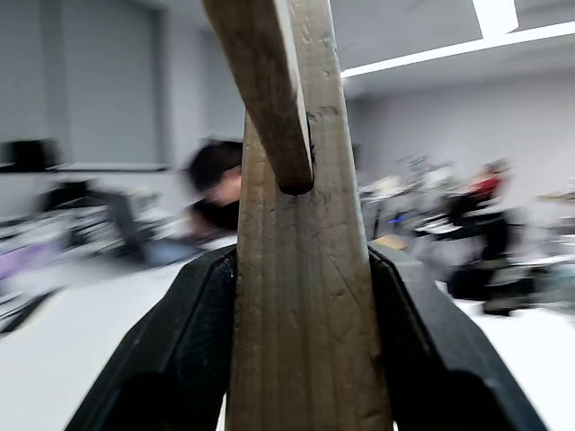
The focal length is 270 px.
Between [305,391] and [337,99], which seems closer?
[305,391]

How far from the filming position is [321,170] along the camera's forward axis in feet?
0.295

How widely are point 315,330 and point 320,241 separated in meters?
0.025

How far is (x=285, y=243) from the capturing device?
0.082 metres

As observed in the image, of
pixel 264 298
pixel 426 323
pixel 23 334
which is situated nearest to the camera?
pixel 426 323

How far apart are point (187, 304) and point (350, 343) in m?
0.041

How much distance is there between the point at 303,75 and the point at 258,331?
0.094 meters

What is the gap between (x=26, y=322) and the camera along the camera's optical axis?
536 millimetres

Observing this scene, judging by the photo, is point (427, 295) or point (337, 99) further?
point (337, 99)

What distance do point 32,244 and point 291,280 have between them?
114.9cm

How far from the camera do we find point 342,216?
83mm

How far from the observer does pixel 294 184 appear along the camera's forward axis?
0.279 ft

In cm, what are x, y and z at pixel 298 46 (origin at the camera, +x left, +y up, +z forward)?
(-0.2, 7.6, 11.2)

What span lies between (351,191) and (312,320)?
0.041 metres

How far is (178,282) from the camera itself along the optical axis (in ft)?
0.229

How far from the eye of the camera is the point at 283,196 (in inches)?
3.50

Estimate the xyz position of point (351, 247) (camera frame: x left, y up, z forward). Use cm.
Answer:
(-1.7, -0.4, 7.9)

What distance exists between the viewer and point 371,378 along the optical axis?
0.067 m

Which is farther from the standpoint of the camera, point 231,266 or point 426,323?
point 231,266

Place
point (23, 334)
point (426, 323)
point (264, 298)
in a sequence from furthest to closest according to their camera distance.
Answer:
point (23, 334), point (264, 298), point (426, 323)

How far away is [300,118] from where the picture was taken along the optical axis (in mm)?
64

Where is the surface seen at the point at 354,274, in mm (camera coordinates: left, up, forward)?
(-17, -12, 76)

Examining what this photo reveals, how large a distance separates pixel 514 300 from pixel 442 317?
30.2cm
